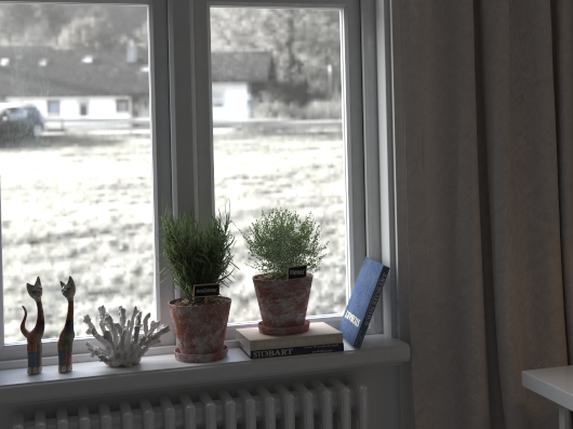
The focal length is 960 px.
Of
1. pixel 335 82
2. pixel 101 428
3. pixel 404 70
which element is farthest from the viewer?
pixel 335 82

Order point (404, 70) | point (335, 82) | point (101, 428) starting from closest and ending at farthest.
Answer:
point (101, 428)
point (404, 70)
point (335, 82)

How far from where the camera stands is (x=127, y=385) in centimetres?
231

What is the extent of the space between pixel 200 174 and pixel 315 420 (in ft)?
2.26

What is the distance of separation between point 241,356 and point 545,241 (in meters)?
0.84

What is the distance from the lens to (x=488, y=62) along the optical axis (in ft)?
7.94

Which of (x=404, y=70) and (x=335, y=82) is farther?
(x=335, y=82)

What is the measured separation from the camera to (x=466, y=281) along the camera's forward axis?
96.3 inches

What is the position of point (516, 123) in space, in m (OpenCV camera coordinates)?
(0.61, -0.24, 2.49)

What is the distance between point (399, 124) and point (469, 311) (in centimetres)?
52

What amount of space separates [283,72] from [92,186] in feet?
1.89

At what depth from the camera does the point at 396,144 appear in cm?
250

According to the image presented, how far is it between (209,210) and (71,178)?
0.35m

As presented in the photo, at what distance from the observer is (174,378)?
7.65ft

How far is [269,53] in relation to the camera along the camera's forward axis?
8.35 feet

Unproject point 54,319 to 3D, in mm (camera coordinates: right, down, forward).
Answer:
(-571, 256, 2463)

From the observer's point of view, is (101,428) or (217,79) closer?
(101,428)

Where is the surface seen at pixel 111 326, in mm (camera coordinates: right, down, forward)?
(-410, 263, 2339)

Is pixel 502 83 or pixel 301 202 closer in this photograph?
pixel 502 83

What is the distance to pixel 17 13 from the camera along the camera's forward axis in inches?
93.9

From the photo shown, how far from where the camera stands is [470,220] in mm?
2434

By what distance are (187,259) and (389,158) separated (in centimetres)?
59

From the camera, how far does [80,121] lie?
2442 millimetres
